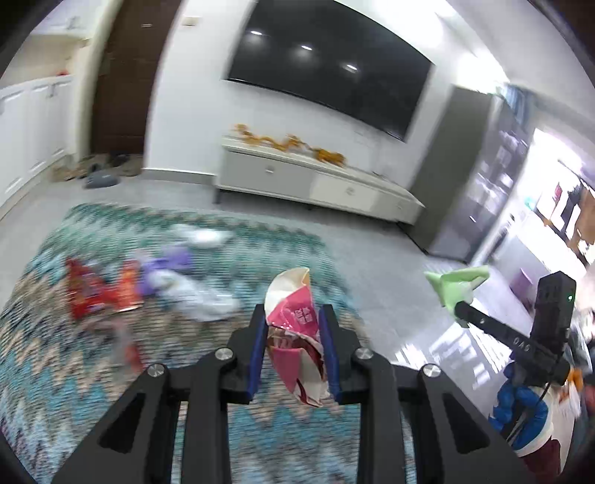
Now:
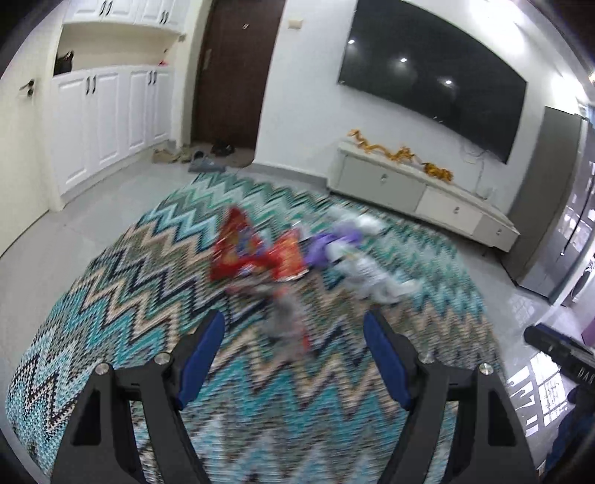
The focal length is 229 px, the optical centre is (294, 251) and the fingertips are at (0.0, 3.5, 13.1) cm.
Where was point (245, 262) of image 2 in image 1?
[90, 302]
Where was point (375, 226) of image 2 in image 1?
[215, 240]
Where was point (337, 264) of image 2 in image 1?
[160, 292]
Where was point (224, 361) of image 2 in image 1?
[90, 386]
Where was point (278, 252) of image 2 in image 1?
[117, 287]
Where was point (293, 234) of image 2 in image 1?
[130, 266]
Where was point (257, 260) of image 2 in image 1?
[99, 298]
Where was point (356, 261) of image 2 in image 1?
[178, 286]
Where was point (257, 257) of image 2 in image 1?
[97, 296]
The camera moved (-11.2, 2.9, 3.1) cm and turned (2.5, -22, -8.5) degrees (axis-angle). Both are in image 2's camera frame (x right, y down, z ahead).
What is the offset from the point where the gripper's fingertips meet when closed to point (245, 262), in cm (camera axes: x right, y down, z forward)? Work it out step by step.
Match in image 1: (90, 302)
Lens distortion: too large to triangulate
Depth by eye ≈ 24.8 cm
Right of the camera = (x - centre x) × depth / focal length = (245 - 294) × 24.8 / 229 = -5.3 cm
Down from the camera = (y - centre y) × depth / focal length = (262 - 251) × 24.8 / 229 = 1.2 cm
Offset = (right, down, depth) - fingertips = (-5.3, 1.2, 24.8) - (0.0, 3.5, 13.1) = (-5.3, -2.3, 11.7) cm
Is that point where the fingertips would close? no
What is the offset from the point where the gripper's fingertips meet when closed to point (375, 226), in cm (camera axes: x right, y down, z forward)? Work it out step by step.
Match in image 1: (215, 240)
Lens distortion: too large to triangulate
Depth by eye ≈ 35.3 cm
Right of the camera ≈ 13.1 cm
Down from the camera ≈ -3.9 cm
Offset = (right, down, depth) - fingertips = (13.1, -3.9, 35.3) - (0.0, 3.5, 13.1) = (13.1, -7.4, 22.2) cm
Is that point where the fingertips would close? no
